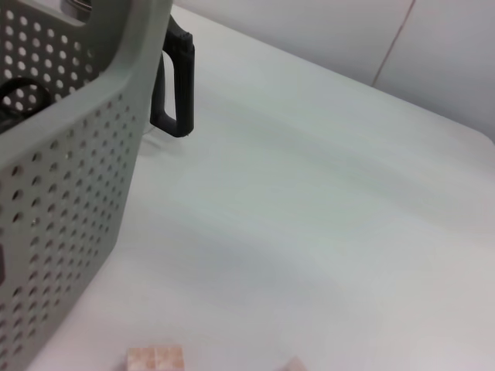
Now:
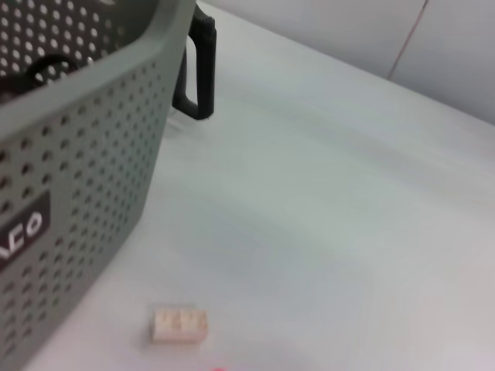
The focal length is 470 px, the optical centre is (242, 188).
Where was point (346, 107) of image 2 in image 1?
[329, 118]
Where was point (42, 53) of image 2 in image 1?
[9, 76]
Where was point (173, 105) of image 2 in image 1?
[151, 122]
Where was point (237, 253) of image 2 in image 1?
[217, 280]
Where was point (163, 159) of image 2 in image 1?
[141, 179]
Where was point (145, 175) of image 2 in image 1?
[116, 205]
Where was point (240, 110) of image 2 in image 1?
[222, 124]
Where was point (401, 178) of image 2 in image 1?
[385, 193]
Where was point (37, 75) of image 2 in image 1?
[5, 98]
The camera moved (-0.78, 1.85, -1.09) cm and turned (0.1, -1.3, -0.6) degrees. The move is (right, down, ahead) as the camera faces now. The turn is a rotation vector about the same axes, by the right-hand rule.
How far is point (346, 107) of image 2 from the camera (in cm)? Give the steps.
Match in image 1: (329, 118)
Lens distortion: small
With the camera's turn undone = (329, 118) rotated by (-0.1, 1.3, 0.6) degrees = (341, 120)
Parallax in y = 120 − 107 = 13 px
Pixels from centre = 120 − 188 = -68 px
Depth = (focal length × move down − pixels from centre × move ahead) / parallax = (470 × 1.85 − (-68) × (-1.09)) / 13 = (869.5 − 74.12) / 13 = 795.38 / 13 = 61.2 cm
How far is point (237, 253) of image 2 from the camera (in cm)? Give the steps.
Match in image 1: (217, 280)
Lens distortion: small
With the camera's turn undone = (217, 280) rotated by (-0.1, 1.3, 0.6) degrees = (227, 281)
Parallax in y = 281 − 253 = 28 px
Pixels from centre = 281 − 188 = 93 px
Depth = (focal length × move down − pixels from centre × move ahead) / parallax = (470 × 1.85 − 93 × (-1.09)) / 28 = (869.5 − (-101.37)) / 28 = 970.87 / 28 = 34.7 cm
